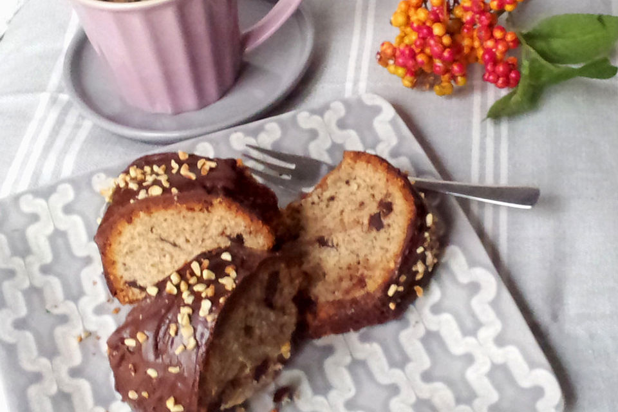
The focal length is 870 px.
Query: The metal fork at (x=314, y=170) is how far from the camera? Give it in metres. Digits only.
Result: 0.437
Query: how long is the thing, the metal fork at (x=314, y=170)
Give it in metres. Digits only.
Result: 0.148
